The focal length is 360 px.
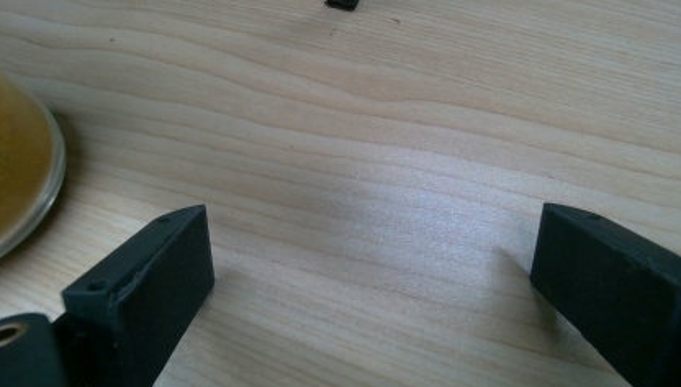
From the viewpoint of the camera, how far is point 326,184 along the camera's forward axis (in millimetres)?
149

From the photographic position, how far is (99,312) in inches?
2.33

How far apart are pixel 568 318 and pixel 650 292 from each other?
25 millimetres

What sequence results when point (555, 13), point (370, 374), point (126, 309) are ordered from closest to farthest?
point (126, 309) → point (370, 374) → point (555, 13)

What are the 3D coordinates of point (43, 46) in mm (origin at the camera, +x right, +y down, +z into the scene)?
(-161, -79, 190)

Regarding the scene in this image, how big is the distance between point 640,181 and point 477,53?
88mm

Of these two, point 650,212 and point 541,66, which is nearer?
point 650,212

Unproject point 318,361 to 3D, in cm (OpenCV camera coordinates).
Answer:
(-0.8, 5.9, 12.4)

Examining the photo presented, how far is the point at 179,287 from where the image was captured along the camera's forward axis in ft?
0.26

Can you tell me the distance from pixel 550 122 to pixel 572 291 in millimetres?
95

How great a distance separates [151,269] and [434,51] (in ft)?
0.52

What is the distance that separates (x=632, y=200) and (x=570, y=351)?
0.211 ft

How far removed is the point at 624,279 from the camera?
71 mm

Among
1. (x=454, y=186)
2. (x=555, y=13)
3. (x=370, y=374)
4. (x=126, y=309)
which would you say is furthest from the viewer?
(x=555, y=13)

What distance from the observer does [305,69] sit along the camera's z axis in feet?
0.57

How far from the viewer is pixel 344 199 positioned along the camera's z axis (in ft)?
0.48

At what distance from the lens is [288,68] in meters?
0.17

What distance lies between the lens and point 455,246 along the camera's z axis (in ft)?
0.45

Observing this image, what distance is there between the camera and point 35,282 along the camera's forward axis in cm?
13.7

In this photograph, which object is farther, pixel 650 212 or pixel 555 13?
pixel 555 13

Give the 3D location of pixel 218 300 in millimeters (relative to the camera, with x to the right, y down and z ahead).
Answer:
(-46, 40, 133)

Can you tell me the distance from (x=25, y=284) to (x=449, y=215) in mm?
168

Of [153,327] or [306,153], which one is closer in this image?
[153,327]
